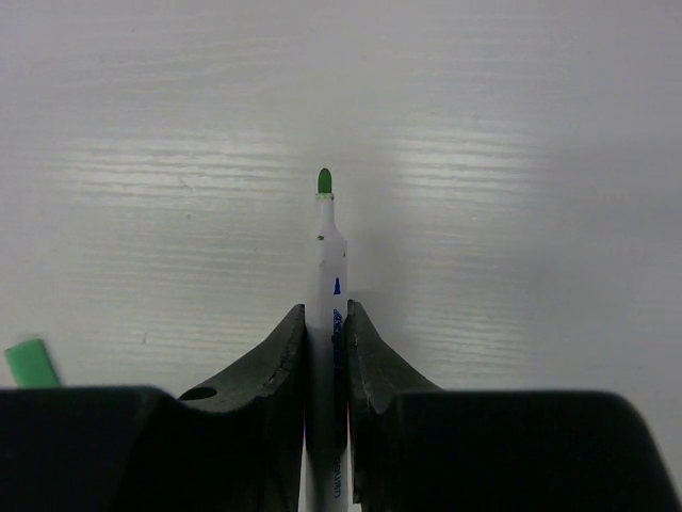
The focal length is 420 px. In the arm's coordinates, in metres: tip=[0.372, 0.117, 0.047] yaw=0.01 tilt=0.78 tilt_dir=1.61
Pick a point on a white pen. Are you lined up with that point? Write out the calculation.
White pen: at (327, 306)
Going straight down, the gripper lands at: (328, 313)
Offset right in the picture ~ 0.002 m
Offset up in the picture ~ 0.007 m
Picture right, in the arm's axes = (cos(yaw), sin(yaw)) = (cos(0.01), sin(0.01)) = (1.000, 0.010)
Picture up, in the arm's axes = (-sin(yaw), cos(yaw)) = (-0.010, 1.000)
Move = offset right * picture right + offset up * picture up = 0.002 * (1.000, 0.010) + 0.007 * (-0.010, 1.000) = (0.002, 0.007) m
Goal = tip + move = (0.372, 0.117) + (0.002, 0.007) = (0.374, 0.124) m
Distance to move = sqrt(0.002**2 + 0.007**2) = 0.007 m
Lined up (within 0.02 m)? 0.007 < 0.02, so yes
